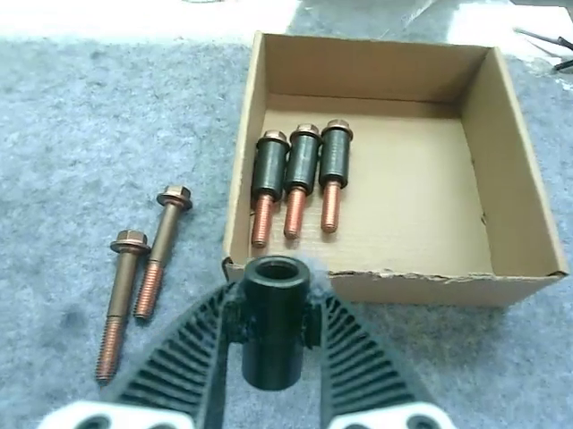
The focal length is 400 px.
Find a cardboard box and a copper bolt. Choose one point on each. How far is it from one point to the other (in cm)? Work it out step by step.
Cardboard box: at (446, 221), depth ≈ 24.5 cm
Copper bolt: at (130, 243), depth ≈ 21.2 cm
Gap in the image plane ≈ 17.8 cm
Depth gap = 24.5 - 21.2 = 3.3 cm
Straight-line distance = sqrt(gap in the image plane^2 + depth gap^2) = sqrt(17.8^2 + 3.3^2) = 18.1 cm
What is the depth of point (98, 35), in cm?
31.4
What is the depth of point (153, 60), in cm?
30.3
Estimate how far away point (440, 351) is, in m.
0.210
